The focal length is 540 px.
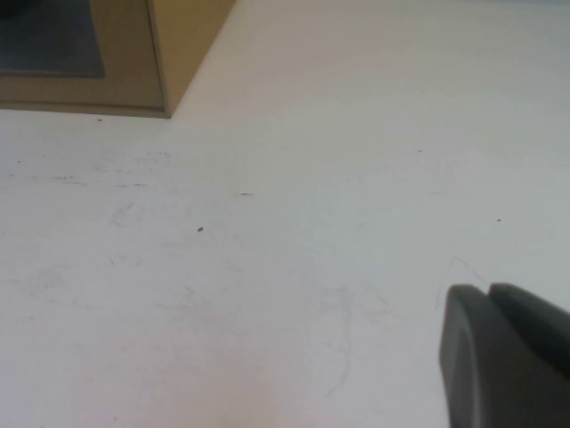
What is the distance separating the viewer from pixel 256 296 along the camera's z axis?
30.9 centimetres

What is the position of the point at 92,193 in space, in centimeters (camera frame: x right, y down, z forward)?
(-13.4, -2.0, 39.0)

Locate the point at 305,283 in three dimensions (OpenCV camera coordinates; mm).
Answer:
(17, 38, 316)

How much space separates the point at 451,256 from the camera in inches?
13.10

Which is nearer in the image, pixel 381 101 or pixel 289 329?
pixel 289 329

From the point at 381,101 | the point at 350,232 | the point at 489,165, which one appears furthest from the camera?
the point at 381,101

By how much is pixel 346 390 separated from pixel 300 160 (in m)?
0.203

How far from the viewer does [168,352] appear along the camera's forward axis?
0.280 m

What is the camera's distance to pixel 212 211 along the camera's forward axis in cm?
37.1

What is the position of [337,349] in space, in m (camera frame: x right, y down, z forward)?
(0.031, 0.067, 0.281)

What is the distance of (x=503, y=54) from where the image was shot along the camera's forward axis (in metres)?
0.564

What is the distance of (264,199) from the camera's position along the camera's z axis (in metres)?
0.381

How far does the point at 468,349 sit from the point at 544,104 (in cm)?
45.7

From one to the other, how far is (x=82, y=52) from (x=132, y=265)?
0.674 feet

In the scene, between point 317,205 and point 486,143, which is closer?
point 317,205

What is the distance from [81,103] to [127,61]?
70 millimetres

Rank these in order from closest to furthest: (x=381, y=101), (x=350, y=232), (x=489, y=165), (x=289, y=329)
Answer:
1. (x=289, y=329)
2. (x=350, y=232)
3. (x=489, y=165)
4. (x=381, y=101)

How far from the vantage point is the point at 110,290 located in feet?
1.036

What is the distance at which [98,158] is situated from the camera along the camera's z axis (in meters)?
0.425

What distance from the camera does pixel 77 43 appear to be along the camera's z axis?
1.416 feet

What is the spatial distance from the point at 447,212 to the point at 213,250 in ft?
0.524
